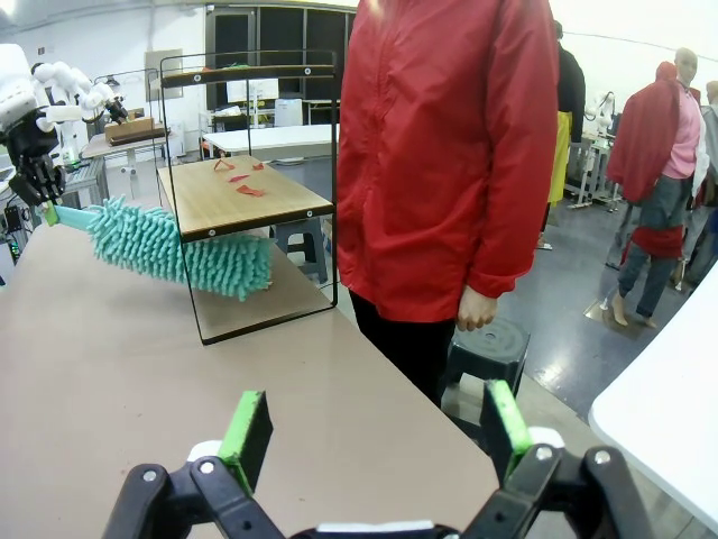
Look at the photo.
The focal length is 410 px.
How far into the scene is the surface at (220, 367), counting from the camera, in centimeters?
48.0 cm

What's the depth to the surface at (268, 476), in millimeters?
347 mm

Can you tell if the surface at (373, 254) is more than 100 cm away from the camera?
No

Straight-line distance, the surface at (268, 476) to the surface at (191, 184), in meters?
0.485 m

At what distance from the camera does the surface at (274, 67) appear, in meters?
0.409 m

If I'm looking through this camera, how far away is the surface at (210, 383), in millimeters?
453 mm

